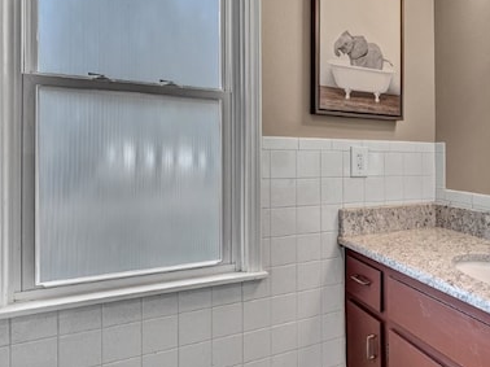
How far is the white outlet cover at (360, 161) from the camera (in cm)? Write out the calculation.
Opposite edges: (359, 146), (359, 177)
True span ≈ 14.1 cm
Span in the image = 177 - 146 = 31 px
Focal length ≈ 370 px
Distance = focal length × true span / span in the image = 370 × 14.1 / 31 = 168.3 cm
